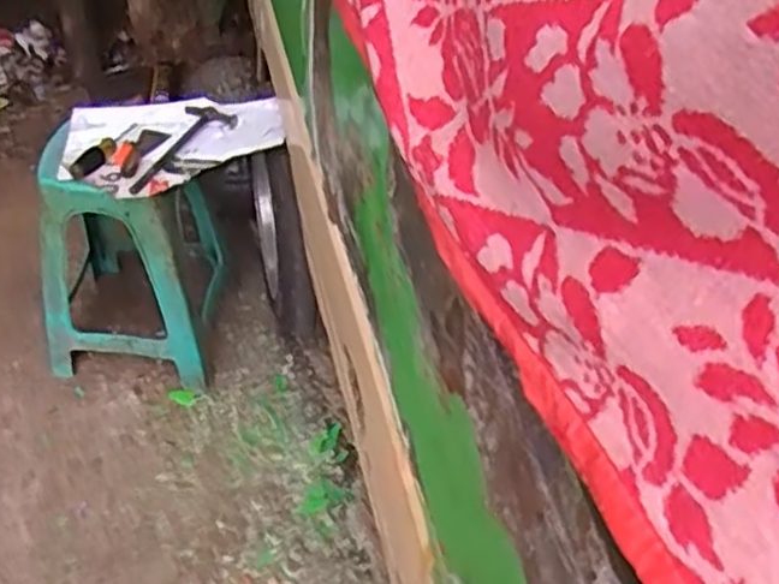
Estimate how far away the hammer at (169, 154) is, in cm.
154.1
